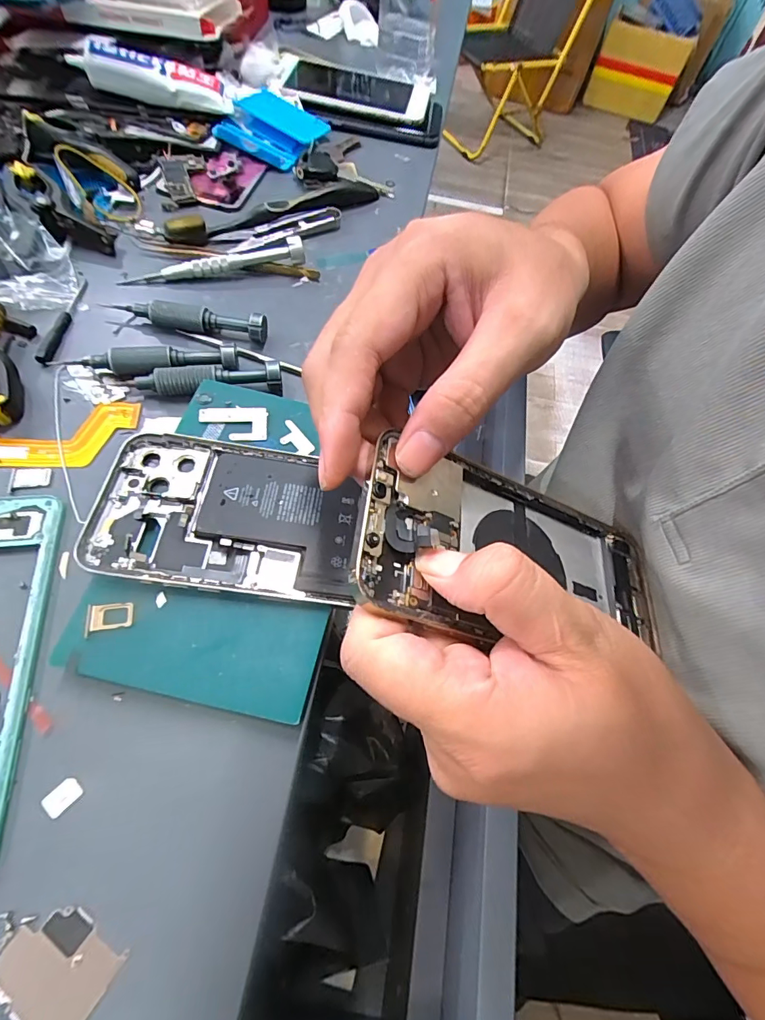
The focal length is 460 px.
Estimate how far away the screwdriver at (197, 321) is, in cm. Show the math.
Opposite edges: (108, 308), (267, 330)
Actual size across the line of sight ≈ 10.6 cm
Size in the image = √((267 − 108)² + (330 − 308)²) = 161 px
Distance from the camera = focal length × actual size / size in the image = 460 × 10.6 / 161 = 30.3 cm
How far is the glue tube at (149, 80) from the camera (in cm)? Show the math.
Opposite edges: (65, 55), (232, 113)
Actual size across the line of sight ≈ 15.1 cm
Size in the image = √((232 − 65)² + (113 − 55)²) = 177 px
Distance from the camera = focal length × actual size / size in the image = 460 × 15.1 / 177 = 39.2 cm
